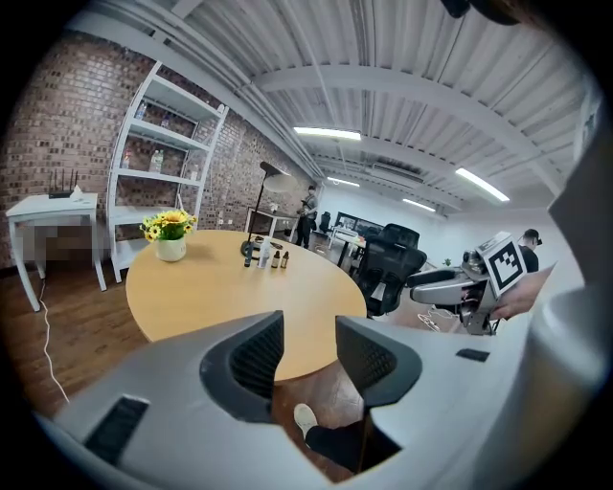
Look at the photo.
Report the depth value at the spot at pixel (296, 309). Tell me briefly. Approximately 0.42 m.
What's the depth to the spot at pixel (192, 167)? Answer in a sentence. I'd say 1.67 m.
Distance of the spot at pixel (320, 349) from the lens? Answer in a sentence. It's 0.30 m away.
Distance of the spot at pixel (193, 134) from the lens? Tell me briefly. Estimated at 1.43 m.
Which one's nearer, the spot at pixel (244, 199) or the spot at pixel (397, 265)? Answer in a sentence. The spot at pixel (397, 265) is closer to the camera.
